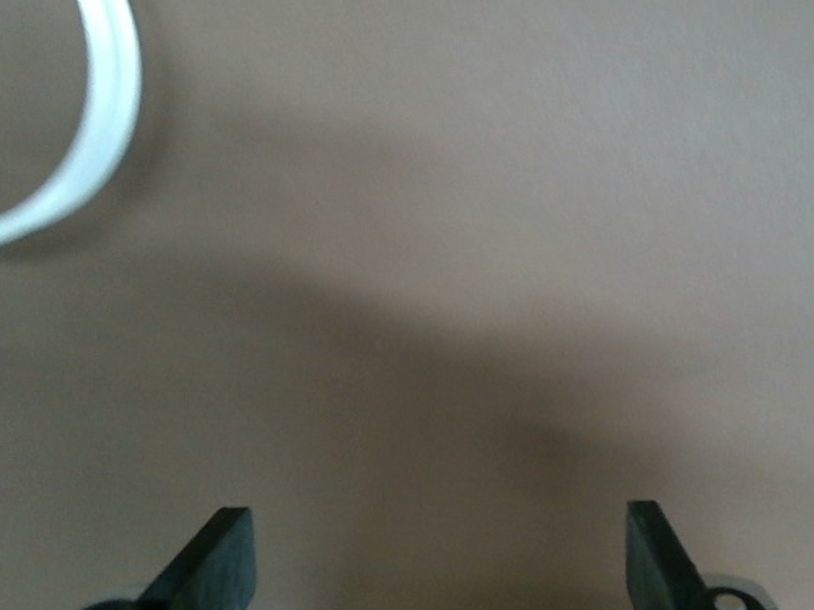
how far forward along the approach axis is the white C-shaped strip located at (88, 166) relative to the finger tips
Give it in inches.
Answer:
4 inches
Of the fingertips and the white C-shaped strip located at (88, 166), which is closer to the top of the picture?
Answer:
The white C-shaped strip located at (88, 166)
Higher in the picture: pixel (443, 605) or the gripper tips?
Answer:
The gripper tips
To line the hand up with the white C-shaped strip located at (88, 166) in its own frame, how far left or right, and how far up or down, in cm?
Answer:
Left by 14 centimetres and up by 10 centimetres
